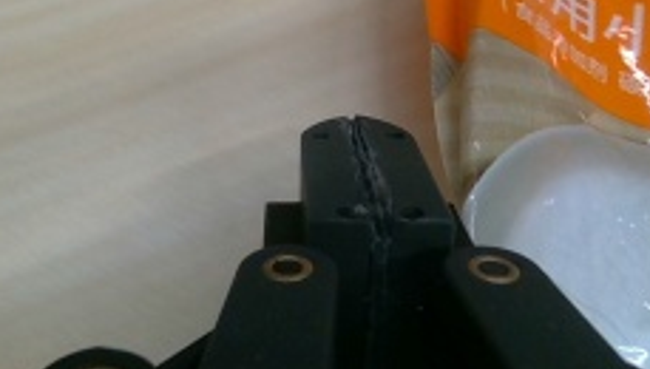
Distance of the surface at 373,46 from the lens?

6.3 inches.

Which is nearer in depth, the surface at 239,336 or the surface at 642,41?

The surface at 239,336.

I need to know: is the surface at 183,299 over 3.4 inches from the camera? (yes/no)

Yes.

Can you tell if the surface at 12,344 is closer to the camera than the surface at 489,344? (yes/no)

No.

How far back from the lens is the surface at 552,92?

5.6 inches.

